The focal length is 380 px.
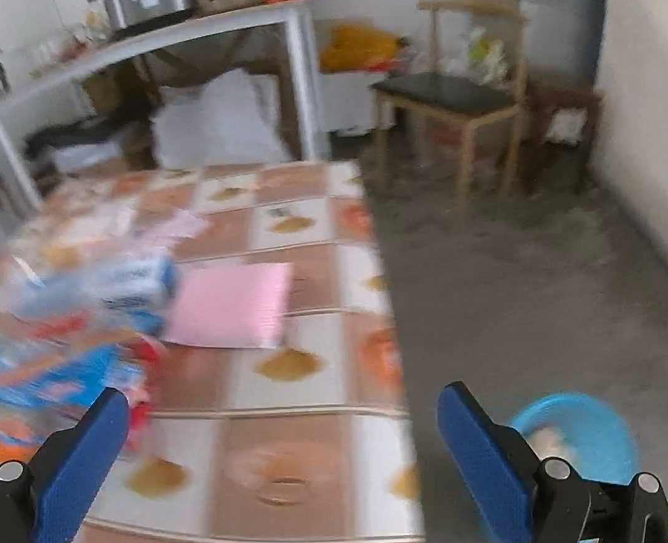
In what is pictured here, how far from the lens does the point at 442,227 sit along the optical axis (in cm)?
122.3

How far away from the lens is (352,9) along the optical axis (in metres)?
1.813

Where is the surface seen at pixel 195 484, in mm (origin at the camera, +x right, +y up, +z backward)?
(-91, -147, -221)

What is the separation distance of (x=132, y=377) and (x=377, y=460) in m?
0.179

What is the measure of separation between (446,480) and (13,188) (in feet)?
6.085

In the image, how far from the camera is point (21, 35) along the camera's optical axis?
135.1cm

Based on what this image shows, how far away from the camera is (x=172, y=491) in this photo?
0.217m

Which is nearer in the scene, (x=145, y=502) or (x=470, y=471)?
(x=470, y=471)

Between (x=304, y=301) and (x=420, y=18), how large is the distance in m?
2.181

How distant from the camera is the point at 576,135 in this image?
116.6cm

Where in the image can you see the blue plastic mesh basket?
(590, 443)

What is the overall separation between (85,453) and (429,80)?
4.535 ft

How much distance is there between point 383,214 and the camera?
1.299m

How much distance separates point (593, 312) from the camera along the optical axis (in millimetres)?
905

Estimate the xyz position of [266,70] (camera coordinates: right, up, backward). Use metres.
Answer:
(-0.269, 0.892, -1.514)

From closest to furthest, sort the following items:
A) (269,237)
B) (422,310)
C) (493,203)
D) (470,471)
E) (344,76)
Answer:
(470,471) < (269,237) < (422,310) < (493,203) < (344,76)

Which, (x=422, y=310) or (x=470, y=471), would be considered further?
(x=422, y=310)

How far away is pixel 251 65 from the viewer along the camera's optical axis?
62.97 inches
